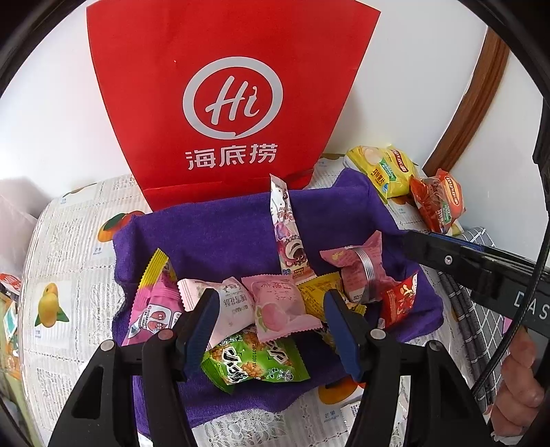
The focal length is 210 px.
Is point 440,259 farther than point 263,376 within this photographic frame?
No

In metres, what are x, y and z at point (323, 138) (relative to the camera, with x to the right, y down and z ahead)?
(0.058, -0.112, 0.211)

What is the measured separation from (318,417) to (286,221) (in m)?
0.211

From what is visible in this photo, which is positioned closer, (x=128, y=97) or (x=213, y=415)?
(x=128, y=97)

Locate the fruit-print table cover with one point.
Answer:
[65,248]

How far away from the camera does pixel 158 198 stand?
9.03 inches

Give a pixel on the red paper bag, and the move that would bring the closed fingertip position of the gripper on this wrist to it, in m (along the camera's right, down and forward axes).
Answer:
(234, 103), offset (-0.031, -0.147, 0.016)

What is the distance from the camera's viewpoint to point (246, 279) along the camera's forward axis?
196 mm

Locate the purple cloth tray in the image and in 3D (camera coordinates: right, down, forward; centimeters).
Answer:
(213,237), at (-6.6, -0.2, 23.5)

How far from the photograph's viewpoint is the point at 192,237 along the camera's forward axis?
22.8cm

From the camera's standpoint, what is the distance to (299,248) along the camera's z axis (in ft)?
0.715

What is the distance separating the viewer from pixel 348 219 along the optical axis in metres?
0.278

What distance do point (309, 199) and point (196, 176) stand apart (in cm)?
14.0

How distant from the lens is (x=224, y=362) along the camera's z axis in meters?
0.136

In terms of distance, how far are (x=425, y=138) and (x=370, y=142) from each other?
0.641 feet

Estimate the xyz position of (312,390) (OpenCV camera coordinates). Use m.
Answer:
(0.039, 0.144, 0.162)

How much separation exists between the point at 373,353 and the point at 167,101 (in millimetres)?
203

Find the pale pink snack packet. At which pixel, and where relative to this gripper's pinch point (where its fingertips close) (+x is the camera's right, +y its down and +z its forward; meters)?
(282, 309), offset (0.009, 0.025, 0.040)

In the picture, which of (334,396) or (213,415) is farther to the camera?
(334,396)

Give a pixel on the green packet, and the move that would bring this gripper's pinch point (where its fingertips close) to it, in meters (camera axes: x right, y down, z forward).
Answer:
[254,361], offset (-0.012, 0.055, 0.005)

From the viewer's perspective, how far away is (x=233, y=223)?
0.797ft

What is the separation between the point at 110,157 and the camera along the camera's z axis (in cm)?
25.2
